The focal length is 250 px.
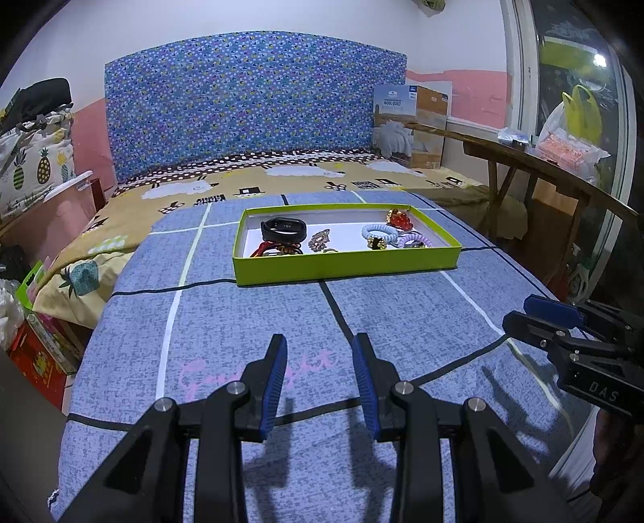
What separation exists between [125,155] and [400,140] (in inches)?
64.40

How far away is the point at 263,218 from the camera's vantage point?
367mm

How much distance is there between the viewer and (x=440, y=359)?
0.18 m

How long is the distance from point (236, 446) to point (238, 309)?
0.18m

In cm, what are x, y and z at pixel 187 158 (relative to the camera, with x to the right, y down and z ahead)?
(-76.0, -68.5, 117.6)

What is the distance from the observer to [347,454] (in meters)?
0.12

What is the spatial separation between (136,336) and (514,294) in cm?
43.9

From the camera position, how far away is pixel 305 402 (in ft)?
0.50

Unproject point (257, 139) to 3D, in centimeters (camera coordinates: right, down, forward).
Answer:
(-36.3, -81.2, 127.5)

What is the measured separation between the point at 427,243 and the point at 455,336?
157 millimetres

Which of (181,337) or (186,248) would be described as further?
(186,248)

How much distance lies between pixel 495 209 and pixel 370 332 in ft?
3.00

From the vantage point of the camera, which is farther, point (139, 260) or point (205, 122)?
point (205, 122)

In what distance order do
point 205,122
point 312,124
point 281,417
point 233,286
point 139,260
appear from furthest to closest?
point 312,124 → point 205,122 → point 139,260 → point 233,286 → point 281,417

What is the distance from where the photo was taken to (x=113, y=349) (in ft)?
0.54

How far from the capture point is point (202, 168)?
1104mm

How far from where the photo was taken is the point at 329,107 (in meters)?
1.29

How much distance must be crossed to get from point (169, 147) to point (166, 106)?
26.1cm

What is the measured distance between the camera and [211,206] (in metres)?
0.46

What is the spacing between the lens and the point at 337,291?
25.2 centimetres

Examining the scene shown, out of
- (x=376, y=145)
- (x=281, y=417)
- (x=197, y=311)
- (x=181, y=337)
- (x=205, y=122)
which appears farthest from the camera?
(x=376, y=145)

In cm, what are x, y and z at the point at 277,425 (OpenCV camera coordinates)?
(-2.6, 9.5, 13.6)
